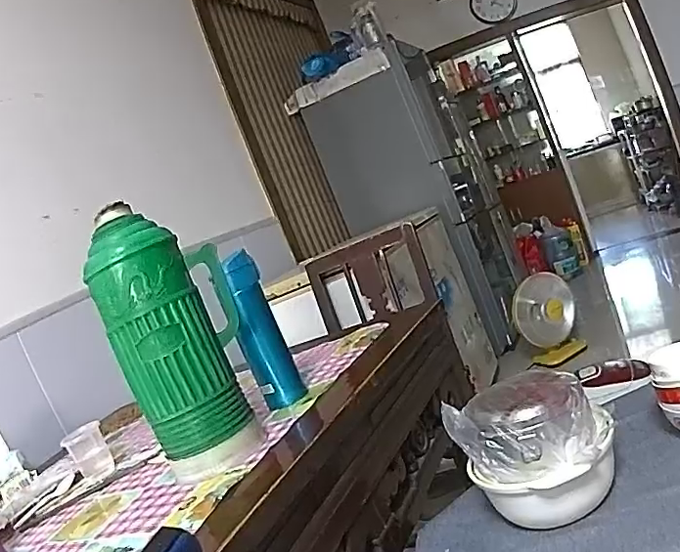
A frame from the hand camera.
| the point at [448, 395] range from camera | 106 cm. |
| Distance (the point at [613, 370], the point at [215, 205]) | 170 cm. |
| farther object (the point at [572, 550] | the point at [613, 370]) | The point at [613, 370]. |
